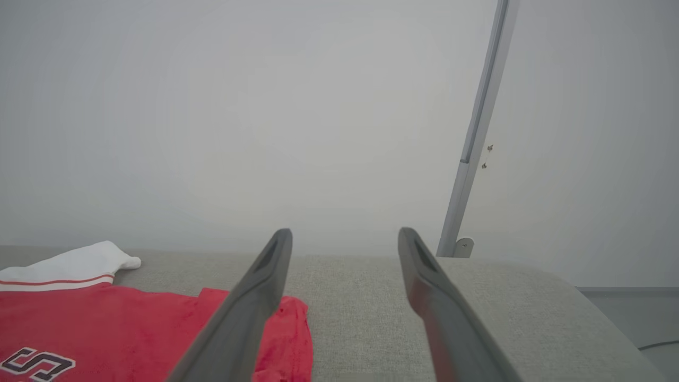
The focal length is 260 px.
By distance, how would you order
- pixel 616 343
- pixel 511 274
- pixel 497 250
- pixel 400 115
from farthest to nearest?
pixel 497 250, pixel 400 115, pixel 511 274, pixel 616 343

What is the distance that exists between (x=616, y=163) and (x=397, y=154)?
1.770ft

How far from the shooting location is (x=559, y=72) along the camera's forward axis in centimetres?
49.2

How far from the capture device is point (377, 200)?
1.822 feet

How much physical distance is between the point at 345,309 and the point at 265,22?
1.416ft

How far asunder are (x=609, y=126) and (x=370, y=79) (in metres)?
0.551

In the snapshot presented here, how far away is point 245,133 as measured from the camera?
0.476 m

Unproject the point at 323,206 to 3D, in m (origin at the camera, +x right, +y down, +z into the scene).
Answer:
(-0.034, 0.032, 0.551)

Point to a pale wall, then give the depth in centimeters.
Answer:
[265, 105], 45.8 centimeters

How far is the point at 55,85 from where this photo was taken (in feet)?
1.366

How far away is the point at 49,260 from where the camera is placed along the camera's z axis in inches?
13.14

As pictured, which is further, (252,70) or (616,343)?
(252,70)

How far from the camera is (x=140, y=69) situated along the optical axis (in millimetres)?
418

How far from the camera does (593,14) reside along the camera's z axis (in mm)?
454

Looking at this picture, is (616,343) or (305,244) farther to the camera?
(305,244)

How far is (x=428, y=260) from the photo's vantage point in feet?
0.279

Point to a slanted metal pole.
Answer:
(477, 133)

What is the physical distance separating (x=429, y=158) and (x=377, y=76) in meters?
0.192

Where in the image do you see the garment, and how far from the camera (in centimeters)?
(132, 329), 25.2 centimeters

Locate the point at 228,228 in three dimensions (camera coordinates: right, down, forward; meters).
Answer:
(-0.238, 0.081, 0.558)
